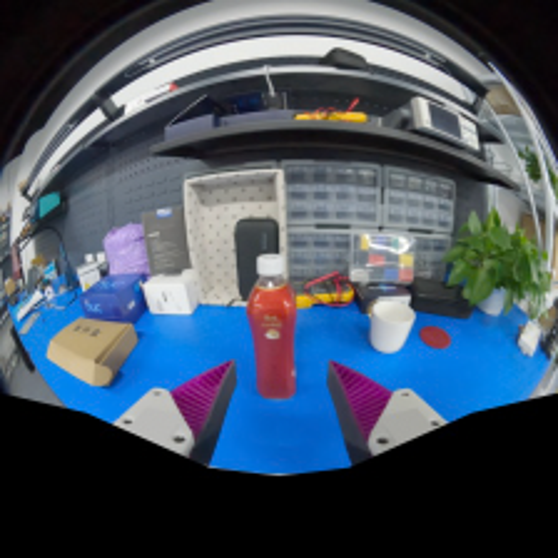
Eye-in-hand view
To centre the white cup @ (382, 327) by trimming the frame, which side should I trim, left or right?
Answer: left
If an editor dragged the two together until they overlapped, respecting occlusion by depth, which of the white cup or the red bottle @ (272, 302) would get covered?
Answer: the white cup
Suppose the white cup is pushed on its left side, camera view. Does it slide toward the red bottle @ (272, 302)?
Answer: no
